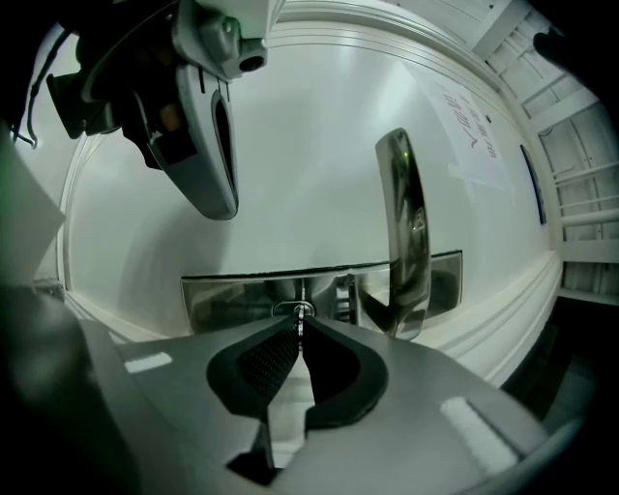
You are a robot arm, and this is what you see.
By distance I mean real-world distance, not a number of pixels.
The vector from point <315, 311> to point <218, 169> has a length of 5.4 in.
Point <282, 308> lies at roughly 5.3 in from the camera.
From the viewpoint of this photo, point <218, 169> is 2.6 in away.
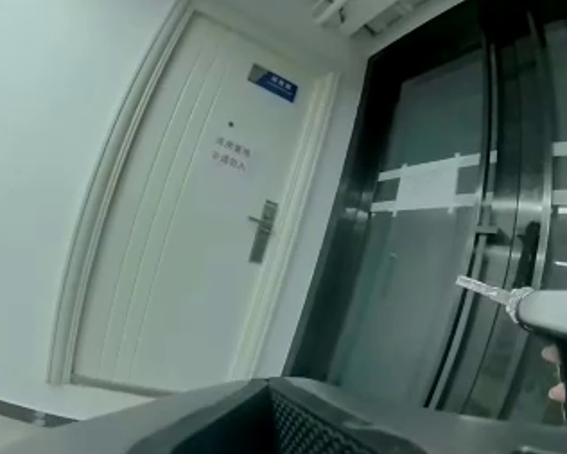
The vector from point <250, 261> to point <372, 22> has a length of 72.4 in.
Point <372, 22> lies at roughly 65.2 in from the camera.
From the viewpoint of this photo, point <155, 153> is 47.3 in away.
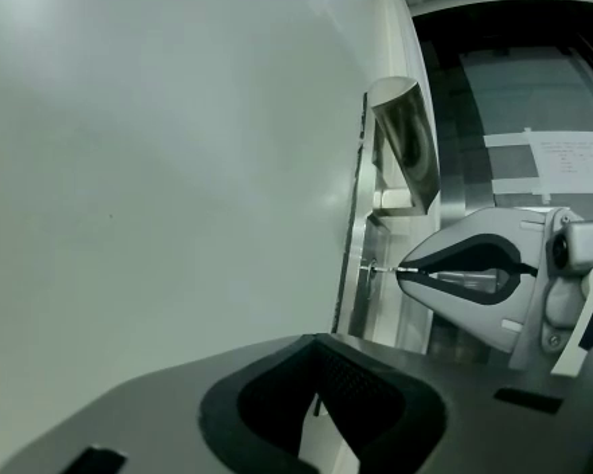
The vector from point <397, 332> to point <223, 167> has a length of 9.2 in.
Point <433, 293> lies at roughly 4.9 in from the camera.
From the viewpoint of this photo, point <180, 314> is 2.9 in away.
